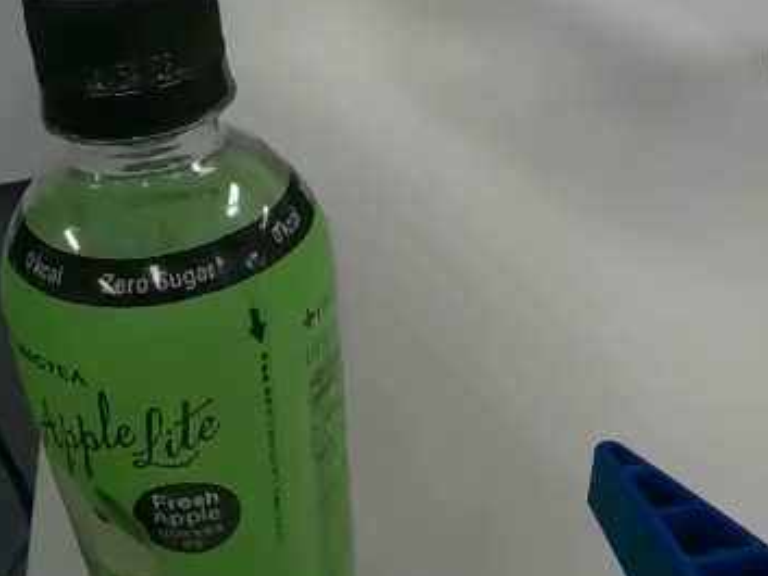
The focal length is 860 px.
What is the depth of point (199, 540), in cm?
15.7
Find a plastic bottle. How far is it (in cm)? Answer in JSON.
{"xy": [170, 320], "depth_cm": 13.3}
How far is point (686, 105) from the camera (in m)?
0.525
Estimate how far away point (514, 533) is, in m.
0.277
